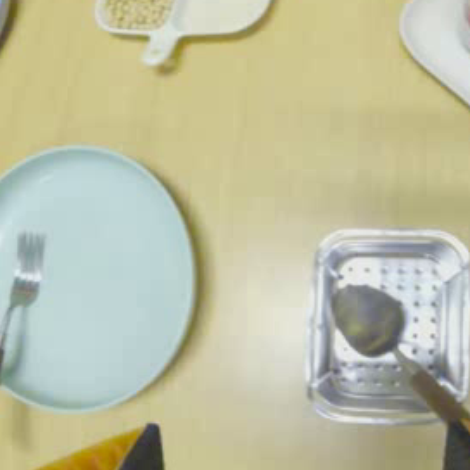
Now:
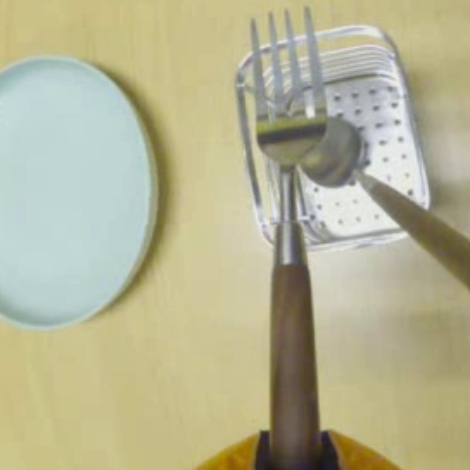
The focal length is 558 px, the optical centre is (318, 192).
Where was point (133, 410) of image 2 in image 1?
out of view
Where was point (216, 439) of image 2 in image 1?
out of view
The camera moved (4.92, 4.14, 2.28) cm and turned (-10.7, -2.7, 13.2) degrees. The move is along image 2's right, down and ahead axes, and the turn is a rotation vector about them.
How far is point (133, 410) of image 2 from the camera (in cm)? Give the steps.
Match in image 1: out of view, so can't triangulate
Depth by eye ≈ 34.9 cm
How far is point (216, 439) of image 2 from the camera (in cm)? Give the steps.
Match in image 1: out of view, so can't triangulate
Depth by eye ≈ 33.6 cm
